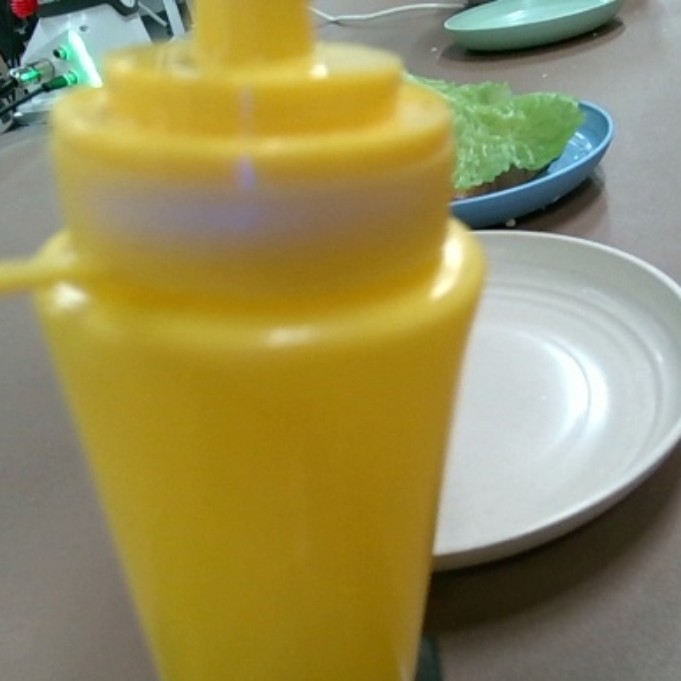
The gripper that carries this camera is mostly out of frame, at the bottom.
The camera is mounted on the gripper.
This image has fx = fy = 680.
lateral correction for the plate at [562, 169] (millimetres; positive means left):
-112
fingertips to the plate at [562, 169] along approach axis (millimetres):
210
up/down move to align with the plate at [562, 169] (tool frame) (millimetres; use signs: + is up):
170
